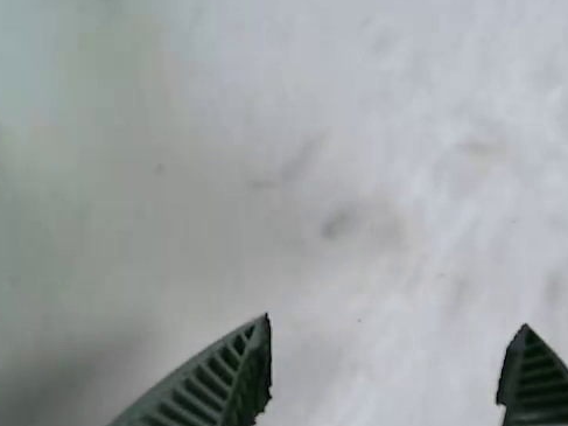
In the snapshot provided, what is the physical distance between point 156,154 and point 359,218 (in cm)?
6.1

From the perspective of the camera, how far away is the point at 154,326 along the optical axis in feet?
0.491

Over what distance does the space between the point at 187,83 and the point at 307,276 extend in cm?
6.6

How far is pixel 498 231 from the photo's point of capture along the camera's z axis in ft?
0.487

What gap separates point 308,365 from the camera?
14.7 centimetres

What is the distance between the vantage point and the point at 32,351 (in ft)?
0.495

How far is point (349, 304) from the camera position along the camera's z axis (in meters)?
0.148

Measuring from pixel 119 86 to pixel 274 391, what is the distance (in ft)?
0.322

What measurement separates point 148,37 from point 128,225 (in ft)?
0.181

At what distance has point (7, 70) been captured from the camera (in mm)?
159

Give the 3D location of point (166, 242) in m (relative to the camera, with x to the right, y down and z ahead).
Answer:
(-0.034, 0.008, 0.152)

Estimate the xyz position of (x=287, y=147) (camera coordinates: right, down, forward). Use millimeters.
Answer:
(1, -19, 153)

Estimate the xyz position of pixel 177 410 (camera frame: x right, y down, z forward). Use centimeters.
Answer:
(-1.9, 3.5, 9.3)

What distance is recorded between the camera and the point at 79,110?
0.157 m

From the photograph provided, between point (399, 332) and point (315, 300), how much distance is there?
2.5 centimetres

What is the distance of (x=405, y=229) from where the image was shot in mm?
149

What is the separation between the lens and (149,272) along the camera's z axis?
0.151 meters

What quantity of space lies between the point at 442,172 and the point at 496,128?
2.0 cm
